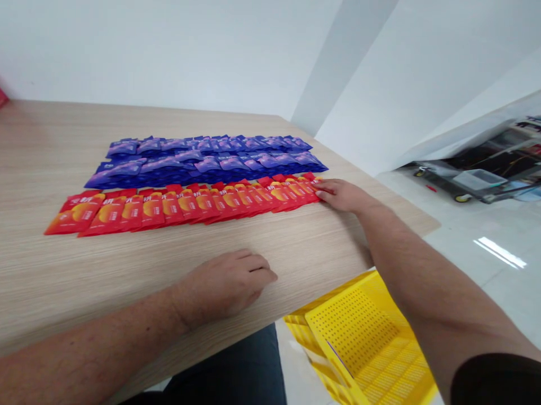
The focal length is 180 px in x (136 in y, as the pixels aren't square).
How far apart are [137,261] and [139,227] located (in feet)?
0.25

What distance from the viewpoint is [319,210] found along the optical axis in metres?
0.45

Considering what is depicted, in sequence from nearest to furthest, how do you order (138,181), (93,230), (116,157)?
(93,230)
(138,181)
(116,157)

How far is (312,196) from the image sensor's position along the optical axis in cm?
45.8

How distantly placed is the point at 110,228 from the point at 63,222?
0.08 m

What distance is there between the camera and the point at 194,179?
0.39m

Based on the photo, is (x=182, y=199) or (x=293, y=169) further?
(x=293, y=169)

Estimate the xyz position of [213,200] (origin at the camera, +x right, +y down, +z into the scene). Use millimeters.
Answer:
(-123, -6, 365)

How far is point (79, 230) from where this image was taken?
25.7 centimetres

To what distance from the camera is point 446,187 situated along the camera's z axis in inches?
86.98

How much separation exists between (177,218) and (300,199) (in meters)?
0.28

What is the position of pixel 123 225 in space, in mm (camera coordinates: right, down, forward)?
(-256, 54, 278)

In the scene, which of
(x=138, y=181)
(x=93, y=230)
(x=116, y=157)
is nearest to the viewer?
(x=93, y=230)

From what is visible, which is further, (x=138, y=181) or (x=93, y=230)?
(x=138, y=181)

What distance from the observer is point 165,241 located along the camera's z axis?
0.29 meters

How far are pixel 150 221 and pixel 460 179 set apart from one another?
112.11 inches

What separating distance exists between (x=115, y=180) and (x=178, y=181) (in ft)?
0.40

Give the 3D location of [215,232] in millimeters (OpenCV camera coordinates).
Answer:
(-106, 77, 326)

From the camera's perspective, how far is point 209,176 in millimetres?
403

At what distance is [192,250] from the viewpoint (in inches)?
11.35

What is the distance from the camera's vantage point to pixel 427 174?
237.0cm

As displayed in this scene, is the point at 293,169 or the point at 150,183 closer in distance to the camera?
the point at 150,183

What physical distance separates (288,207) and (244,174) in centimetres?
15.5
